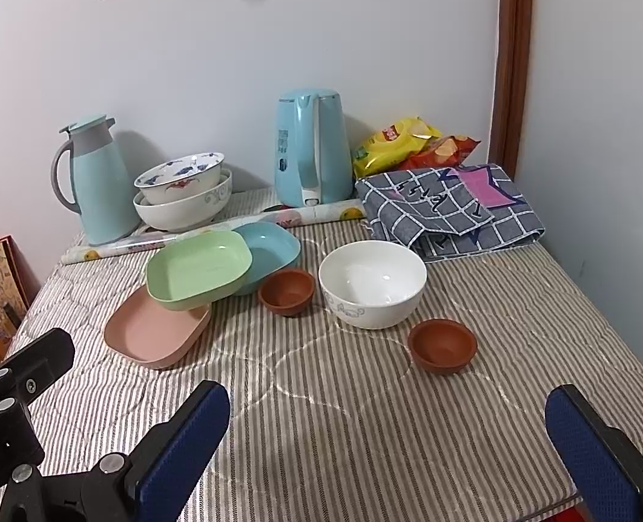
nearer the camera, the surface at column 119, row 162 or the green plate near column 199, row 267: The green plate near column 199, row 267
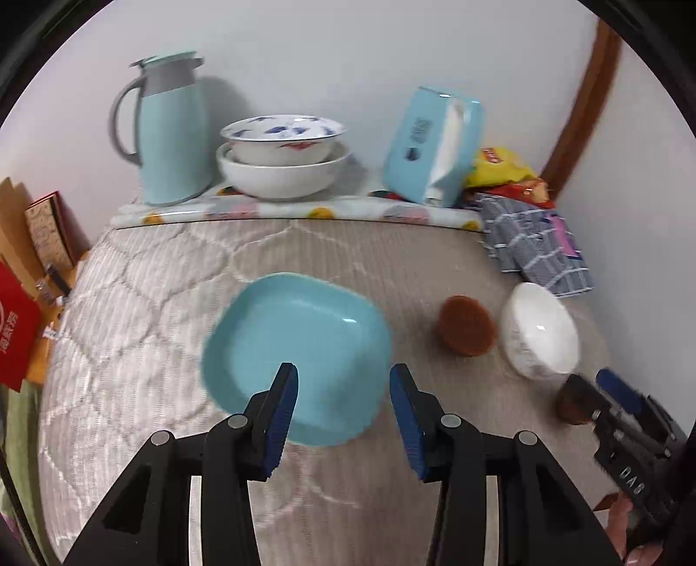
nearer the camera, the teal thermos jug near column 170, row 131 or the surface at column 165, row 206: The teal thermos jug near column 170, row 131
